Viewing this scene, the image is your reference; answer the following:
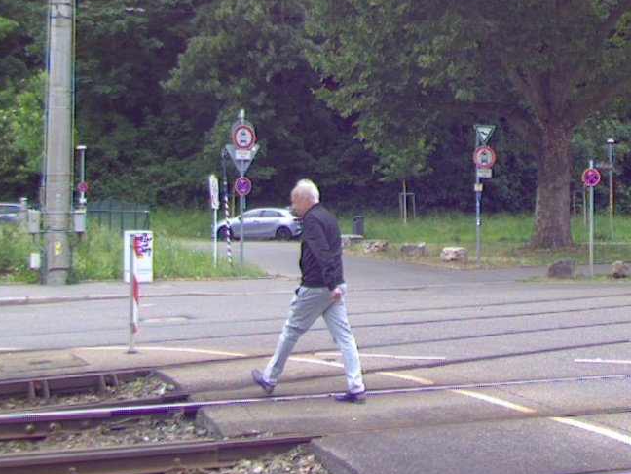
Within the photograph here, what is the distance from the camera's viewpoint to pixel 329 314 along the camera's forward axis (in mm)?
7968

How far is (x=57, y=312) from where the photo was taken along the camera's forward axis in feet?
46.8

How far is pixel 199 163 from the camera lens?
50.4 metres

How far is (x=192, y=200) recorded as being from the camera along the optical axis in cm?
5136

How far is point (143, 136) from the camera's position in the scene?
53196mm

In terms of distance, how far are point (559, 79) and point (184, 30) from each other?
27.6 meters

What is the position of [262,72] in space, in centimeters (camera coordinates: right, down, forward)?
(-266, -814, 4921)

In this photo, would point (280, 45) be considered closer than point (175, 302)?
No

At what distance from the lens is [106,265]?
22734 mm

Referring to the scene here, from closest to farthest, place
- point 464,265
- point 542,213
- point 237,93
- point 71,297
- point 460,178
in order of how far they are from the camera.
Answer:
point 71,297, point 464,265, point 542,213, point 237,93, point 460,178

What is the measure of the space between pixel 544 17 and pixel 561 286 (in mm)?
10583

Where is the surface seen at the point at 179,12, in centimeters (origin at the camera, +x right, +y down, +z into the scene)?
(-727, -1171, 5198)

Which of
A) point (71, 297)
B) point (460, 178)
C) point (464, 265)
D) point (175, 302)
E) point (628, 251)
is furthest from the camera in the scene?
point (460, 178)

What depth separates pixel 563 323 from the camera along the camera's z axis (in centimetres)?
1192

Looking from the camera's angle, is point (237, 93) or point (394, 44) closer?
point (394, 44)

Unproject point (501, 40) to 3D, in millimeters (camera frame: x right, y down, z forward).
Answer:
(5384, -5427, 26955)

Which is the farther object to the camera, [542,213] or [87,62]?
[87,62]

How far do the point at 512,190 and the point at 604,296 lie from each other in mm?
36492

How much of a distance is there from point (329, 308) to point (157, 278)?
13383 millimetres

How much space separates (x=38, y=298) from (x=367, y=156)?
35149mm

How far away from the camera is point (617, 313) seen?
12980 millimetres

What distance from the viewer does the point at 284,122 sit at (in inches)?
1890

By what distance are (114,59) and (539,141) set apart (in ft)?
98.8
